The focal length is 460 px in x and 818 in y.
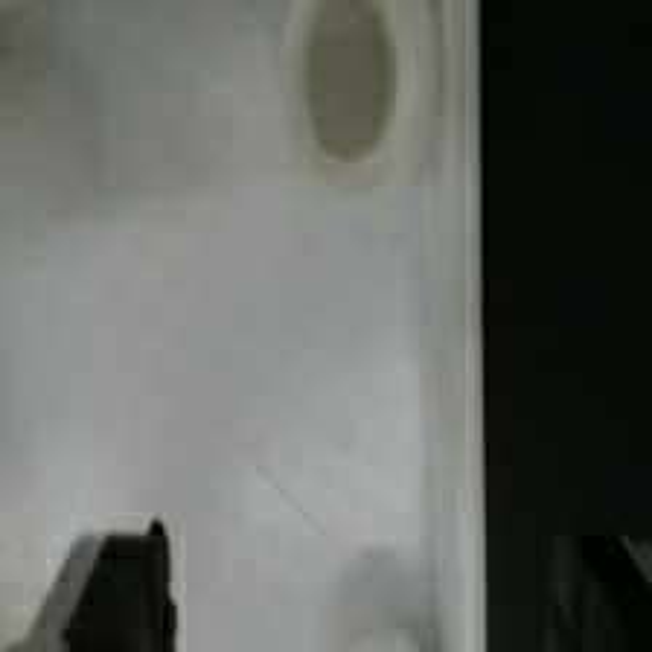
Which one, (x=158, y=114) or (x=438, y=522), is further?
(x=438, y=522)

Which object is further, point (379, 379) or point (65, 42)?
point (379, 379)

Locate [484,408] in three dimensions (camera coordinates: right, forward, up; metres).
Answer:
(0.048, 0.145, -0.016)

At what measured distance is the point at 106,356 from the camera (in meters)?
0.13

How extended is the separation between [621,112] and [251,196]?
0.10 m

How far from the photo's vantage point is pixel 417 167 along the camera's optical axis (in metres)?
0.13

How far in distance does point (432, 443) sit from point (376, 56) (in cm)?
6.8

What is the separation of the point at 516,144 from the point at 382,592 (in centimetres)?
8.9

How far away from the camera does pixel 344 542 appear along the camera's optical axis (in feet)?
0.48

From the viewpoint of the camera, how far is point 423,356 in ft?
0.46

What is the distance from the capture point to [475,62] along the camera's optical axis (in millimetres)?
124

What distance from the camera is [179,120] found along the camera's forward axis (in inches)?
4.71

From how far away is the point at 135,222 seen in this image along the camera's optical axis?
0.12 meters

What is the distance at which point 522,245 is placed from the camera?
0.444ft

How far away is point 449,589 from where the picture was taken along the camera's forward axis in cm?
15.2

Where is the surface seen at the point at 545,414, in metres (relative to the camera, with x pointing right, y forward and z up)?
(0.068, 0.146, -0.017)

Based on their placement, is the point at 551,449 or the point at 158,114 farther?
the point at 551,449

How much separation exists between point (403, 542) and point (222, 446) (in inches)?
2.38

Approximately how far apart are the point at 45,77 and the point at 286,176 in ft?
0.20

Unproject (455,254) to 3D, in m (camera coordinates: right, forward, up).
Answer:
(0.036, 0.134, 0.011)

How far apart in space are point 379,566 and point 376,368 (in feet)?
0.13
